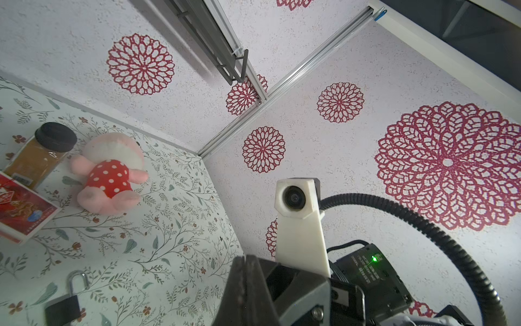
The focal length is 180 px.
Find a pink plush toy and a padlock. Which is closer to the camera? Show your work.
Pink plush toy: at (111, 161), depth ≈ 37.5 cm
Padlock: at (62, 313), depth ≈ 23.9 cm
Compare the depths: 23.9 < 37.5
Closer to the camera: padlock
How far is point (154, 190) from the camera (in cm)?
51.9
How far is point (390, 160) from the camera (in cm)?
64.2
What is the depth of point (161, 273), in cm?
39.2
